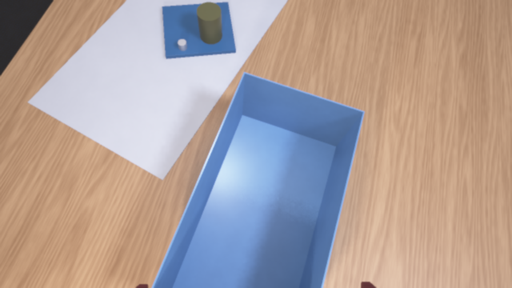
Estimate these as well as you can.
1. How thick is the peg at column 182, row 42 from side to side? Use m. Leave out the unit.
0.014
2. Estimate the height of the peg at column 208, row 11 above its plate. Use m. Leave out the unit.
0.058
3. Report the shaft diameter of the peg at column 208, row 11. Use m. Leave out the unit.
0.041
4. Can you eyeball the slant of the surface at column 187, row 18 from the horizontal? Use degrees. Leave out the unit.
0
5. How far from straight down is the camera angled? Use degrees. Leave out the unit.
23
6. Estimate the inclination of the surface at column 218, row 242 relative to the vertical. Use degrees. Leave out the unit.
90
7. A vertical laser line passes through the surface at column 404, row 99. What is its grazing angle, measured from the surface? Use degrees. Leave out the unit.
90
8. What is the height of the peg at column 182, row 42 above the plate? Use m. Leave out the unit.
0.014
